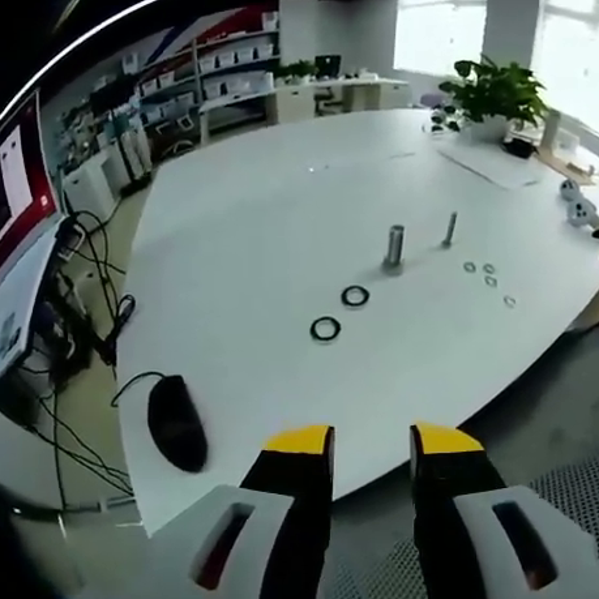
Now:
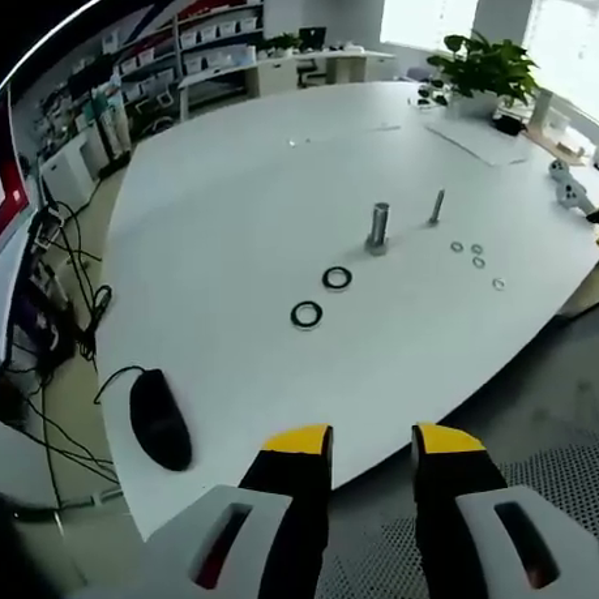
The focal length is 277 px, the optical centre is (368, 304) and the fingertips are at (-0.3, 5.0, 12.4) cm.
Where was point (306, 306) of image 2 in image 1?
[325, 321]
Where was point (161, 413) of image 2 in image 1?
[178, 416]
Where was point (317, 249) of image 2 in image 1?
[336, 269]
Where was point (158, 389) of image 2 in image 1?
[177, 394]
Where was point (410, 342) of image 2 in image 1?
[423, 357]
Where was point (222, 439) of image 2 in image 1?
[237, 442]
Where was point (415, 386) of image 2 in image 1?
[426, 398]
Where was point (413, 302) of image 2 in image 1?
[427, 319]
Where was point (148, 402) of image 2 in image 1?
[166, 406]
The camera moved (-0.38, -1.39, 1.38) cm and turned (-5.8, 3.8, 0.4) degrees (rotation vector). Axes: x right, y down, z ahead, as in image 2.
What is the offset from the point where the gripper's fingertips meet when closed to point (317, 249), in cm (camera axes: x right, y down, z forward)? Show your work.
Same point in image 1: (336, 269)
Lens distortion: small
Without the rotation = (336, 269) rotated by (5.8, -3.8, -0.4) degrees = (316, 240)
Shift in y = 240 - 249 = -9 px, too small to triangulate
Depth ≈ 35.4 cm
Right of the camera ≈ -6.6 cm
Down from the camera ≈ -7.2 cm
From the fingertips = (right, down, depth) - fingertips = (-6.6, -7.2, 35.4) - (-0.3, 5.0, 12.4) = (-6.3, -12.2, 23.0) cm
Would closing now pinch that exact spot? no
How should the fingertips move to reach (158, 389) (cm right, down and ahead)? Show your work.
Same point in image 1: (177, 394)
Lens distortion: too large to triangulate
Depth ≈ 22.0 cm
Right of the camera ≈ -22.2 cm
Down from the camera ≈ 9.0 cm
From the fingertips = (right, down, depth) - fingertips = (-22.2, 9.0, 22.0) - (-0.3, 5.0, 12.4) = (-21.9, 4.0, 9.6) cm
Would closing now pinch that exact spot? no
